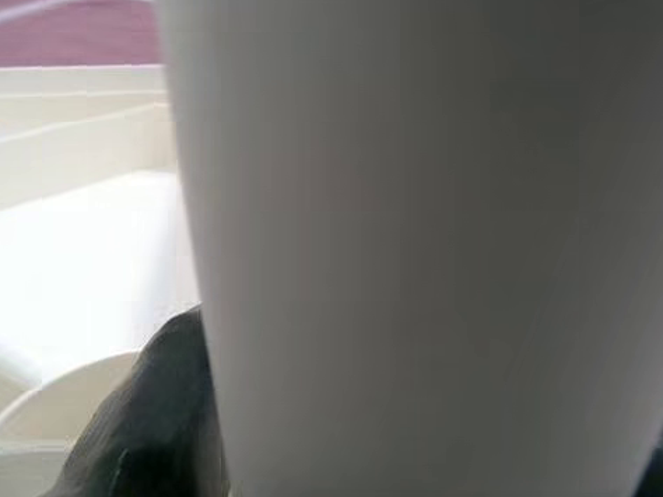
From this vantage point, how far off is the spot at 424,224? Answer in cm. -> 5.1 cm
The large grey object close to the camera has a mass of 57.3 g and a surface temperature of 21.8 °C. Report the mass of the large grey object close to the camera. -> The large grey object has a mass of 57.3 g.
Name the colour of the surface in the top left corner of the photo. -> Dusky pink or mauve
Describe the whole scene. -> A large, smooth, plain grey object fills most of the view and is out of focus close to the camera. A dark shape shows beside it at the lower left, with pale, brightly lit container-like shapes behind. A strip of pinkish material is visible in the top left corner.
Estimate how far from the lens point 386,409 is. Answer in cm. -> 6.0 cm
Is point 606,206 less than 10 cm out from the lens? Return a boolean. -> true
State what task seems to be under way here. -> The task isn't clear, but something smooth is being held very close to the camera, perhaps to be moved or placed.
